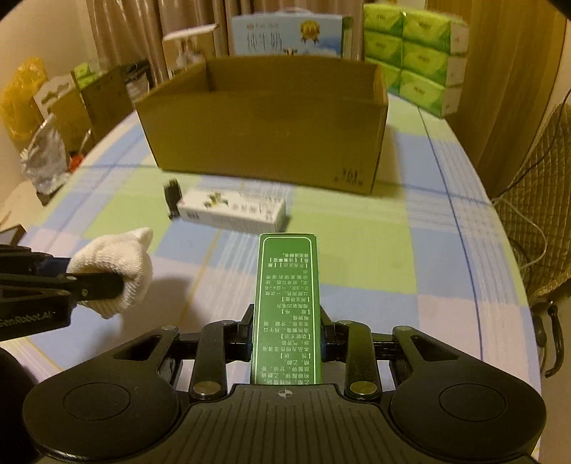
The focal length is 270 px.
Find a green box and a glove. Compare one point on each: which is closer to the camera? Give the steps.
Green box: pixel (287, 285), depth ≈ 11.5 cm
Glove: pixel (118, 264), depth ≈ 15.3 cm
Depths: 11.5 < 15.3
Closer: green box
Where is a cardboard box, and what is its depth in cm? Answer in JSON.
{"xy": [264, 132], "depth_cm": 29.9}
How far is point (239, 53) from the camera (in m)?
0.542
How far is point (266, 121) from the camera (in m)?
0.285
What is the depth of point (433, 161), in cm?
38.9
